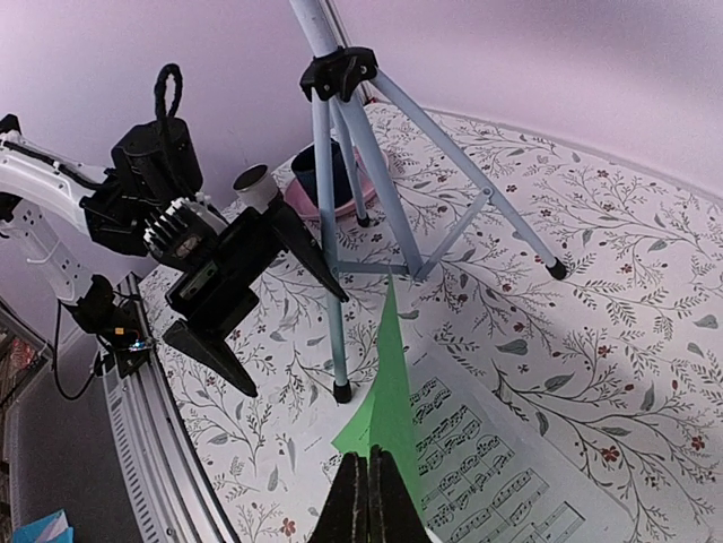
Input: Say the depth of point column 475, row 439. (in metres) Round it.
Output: Its depth is about 0.33 m.
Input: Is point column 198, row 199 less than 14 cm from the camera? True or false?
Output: False
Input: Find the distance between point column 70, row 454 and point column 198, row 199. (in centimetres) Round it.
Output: 55 cm or so.
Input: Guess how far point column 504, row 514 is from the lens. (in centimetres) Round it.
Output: The camera is 27 cm from point column 504, row 514.
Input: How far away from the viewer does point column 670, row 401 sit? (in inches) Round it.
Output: Depth: 11 in.
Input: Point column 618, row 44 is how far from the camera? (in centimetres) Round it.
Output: I'd estimate 38 cm.
